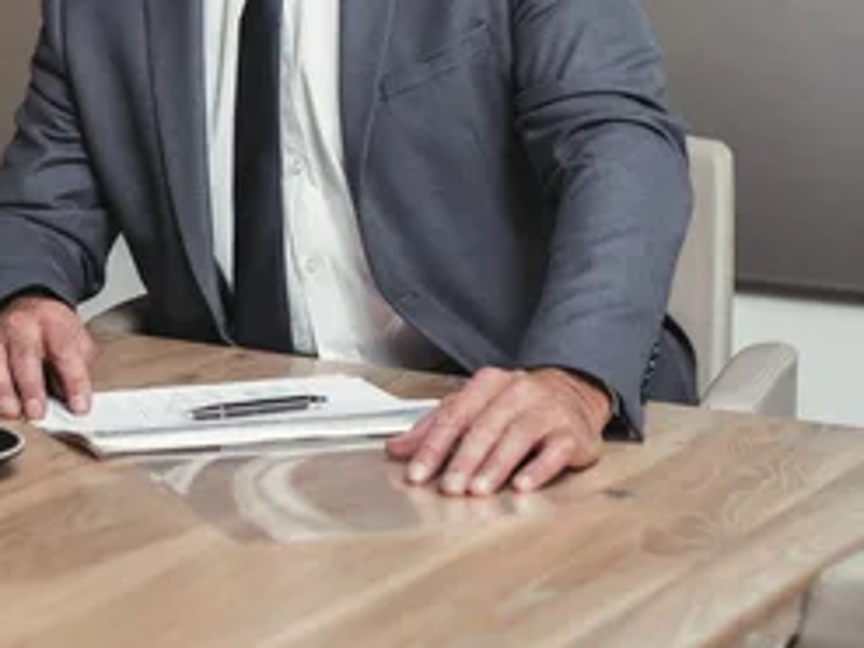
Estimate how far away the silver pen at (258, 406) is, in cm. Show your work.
Edges: (191, 413), (326, 400)
Actual size across the view: about 11.0 cm
Apparent size = sqrt((326 - 191)^2 + (413 - 400)^2) = 136 px
Focal length: about 2640 px
Distance = focal length * actual size / apparent size = 2640 * 11.0 / 136 = 213.5 cm
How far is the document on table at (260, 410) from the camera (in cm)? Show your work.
Edges: (38, 425), (436, 400)
Actual size across the view: about 32.0 cm
Apparent size = sqrt((436 - 38)^2 + (425 - 400)^2) = 399 px
Distance = focal length * actual size / apparent size = 2640 * 32.0 / 399 = 211.7 cm
